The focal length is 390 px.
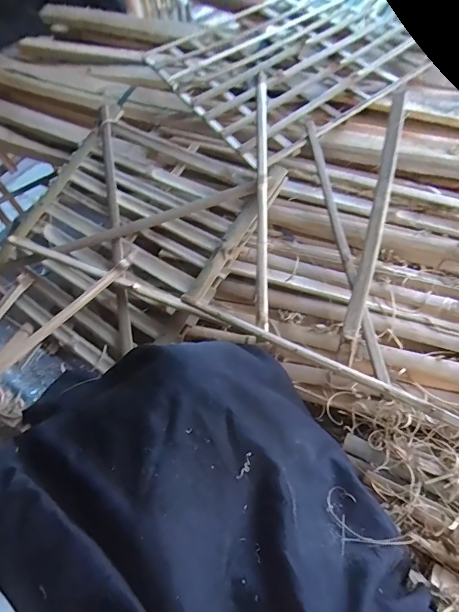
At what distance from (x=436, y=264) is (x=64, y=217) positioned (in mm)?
776

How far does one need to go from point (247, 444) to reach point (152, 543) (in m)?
0.131

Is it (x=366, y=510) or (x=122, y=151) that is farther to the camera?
(x=122, y=151)

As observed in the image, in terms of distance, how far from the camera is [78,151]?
3.211 ft

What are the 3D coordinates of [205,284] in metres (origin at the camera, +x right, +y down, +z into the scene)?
(-0.042, -0.037, 0.684)

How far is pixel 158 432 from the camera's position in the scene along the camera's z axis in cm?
40.6

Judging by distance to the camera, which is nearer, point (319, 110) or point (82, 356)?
point (82, 356)

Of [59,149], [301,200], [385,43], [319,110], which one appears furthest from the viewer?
[59,149]

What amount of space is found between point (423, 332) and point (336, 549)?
0.335 m

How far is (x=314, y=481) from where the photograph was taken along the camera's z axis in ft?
1.537

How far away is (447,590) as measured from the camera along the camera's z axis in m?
0.451

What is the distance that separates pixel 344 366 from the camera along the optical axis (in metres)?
0.557

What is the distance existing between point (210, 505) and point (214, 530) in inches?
0.87

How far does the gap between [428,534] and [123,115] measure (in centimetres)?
106.1

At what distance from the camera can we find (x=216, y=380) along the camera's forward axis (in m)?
0.450

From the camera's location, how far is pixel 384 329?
606 millimetres

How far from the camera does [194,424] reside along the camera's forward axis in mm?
423

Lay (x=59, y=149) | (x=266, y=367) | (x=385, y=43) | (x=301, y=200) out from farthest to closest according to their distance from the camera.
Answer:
(x=59, y=149)
(x=385, y=43)
(x=301, y=200)
(x=266, y=367)

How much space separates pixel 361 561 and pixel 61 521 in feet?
0.986

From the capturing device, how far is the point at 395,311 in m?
0.612

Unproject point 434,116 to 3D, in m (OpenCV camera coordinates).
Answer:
(0.427, -0.396, 0.816)

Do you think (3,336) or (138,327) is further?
(3,336)

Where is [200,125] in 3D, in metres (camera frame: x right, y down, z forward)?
(-0.075, -0.466, 1.009)
